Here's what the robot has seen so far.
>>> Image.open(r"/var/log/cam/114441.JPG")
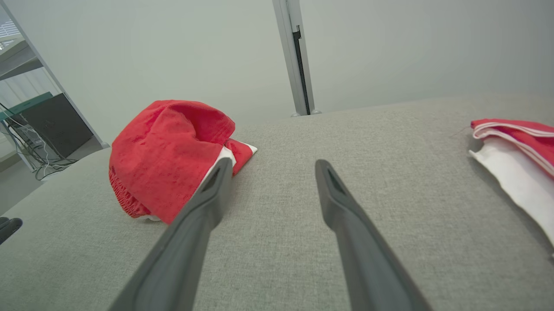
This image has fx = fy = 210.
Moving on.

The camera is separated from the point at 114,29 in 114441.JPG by 67 cm.
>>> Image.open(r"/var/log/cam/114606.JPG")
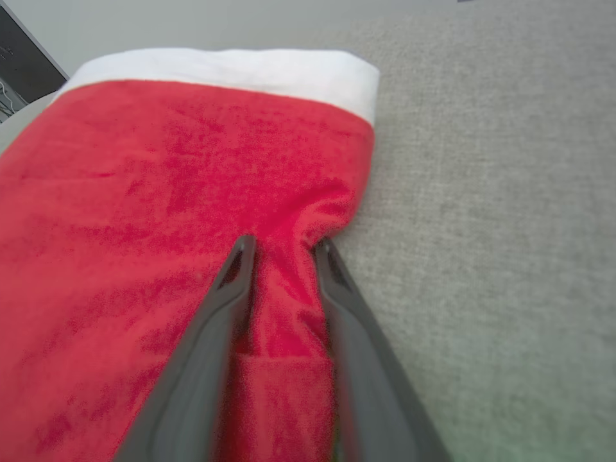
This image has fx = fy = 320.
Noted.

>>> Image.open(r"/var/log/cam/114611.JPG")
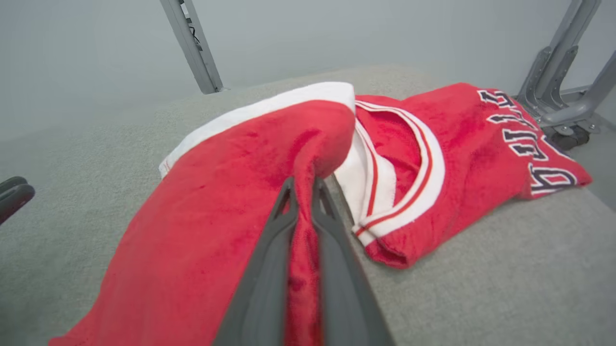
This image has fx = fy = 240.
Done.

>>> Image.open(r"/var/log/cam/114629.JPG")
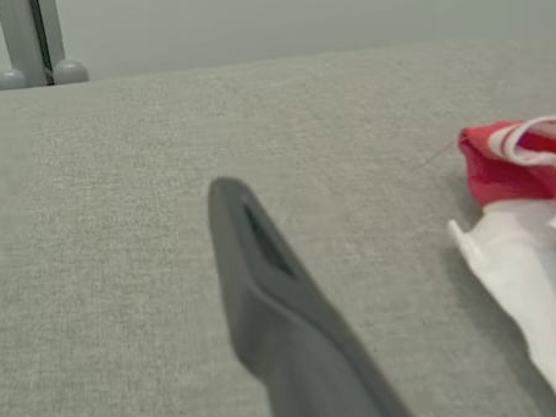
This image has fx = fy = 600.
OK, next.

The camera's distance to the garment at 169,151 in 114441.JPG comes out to 21 cm.
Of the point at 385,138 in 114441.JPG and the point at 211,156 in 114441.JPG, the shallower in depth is the point at 211,156 in 114441.JPG.
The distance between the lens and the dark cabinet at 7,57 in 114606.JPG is 129 cm.
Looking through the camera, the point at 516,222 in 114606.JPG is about 9 cm away.
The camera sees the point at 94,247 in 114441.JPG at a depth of 25 cm.
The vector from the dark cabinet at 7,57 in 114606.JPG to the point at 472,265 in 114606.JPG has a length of 204 cm.
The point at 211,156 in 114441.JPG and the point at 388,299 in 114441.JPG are 22 cm apart.
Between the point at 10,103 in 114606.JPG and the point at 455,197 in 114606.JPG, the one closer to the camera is the point at 455,197 in 114606.JPG.
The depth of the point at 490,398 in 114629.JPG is 20 cm.
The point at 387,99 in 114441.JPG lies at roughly 65 cm from the camera.
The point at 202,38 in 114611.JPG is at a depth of 58 cm.
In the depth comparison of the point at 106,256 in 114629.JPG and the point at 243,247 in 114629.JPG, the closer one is the point at 243,247 in 114629.JPG.
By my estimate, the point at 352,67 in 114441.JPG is 62 cm from the camera.
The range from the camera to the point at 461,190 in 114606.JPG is 10 cm.
